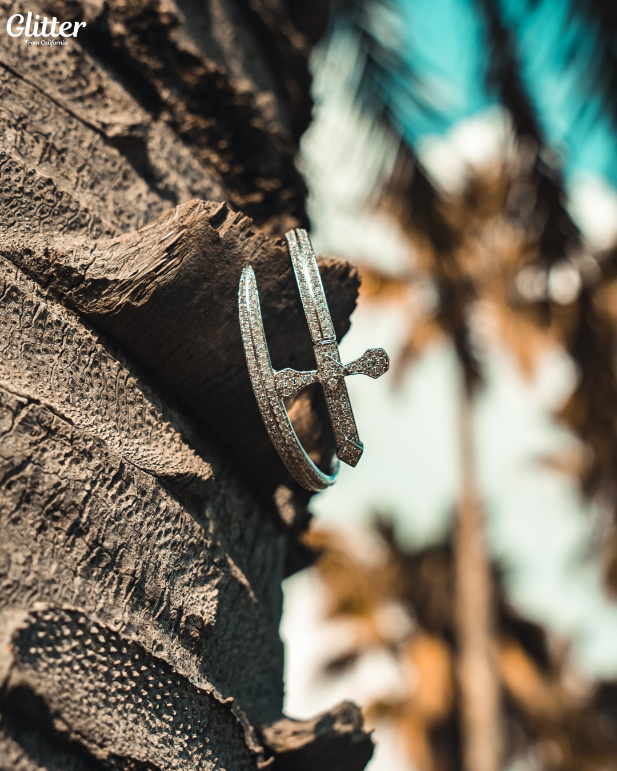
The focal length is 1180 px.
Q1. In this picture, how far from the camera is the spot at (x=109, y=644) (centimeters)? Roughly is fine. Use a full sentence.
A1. The camera is separated from the spot at (x=109, y=644) by 23 cm.

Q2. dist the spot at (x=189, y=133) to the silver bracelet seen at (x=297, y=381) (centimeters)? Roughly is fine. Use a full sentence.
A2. The distance separating the spot at (x=189, y=133) and the silver bracelet seen at (x=297, y=381) is roughly 9 cm.

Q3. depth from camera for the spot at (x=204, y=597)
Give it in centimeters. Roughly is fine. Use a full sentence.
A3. Seen from the camera, the spot at (x=204, y=597) lies at a depth of 26 cm.

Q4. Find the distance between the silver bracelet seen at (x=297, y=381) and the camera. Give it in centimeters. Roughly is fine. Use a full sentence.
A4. From where the picture was taken, the silver bracelet seen at (x=297, y=381) is about 28 cm away.

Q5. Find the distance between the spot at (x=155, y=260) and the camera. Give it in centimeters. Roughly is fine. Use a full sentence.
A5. The z-distance from the camera to the spot at (x=155, y=260) is 25 cm.

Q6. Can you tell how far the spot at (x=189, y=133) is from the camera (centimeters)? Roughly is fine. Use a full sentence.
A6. The spot at (x=189, y=133) lies at roughly 33 cm from the camera.

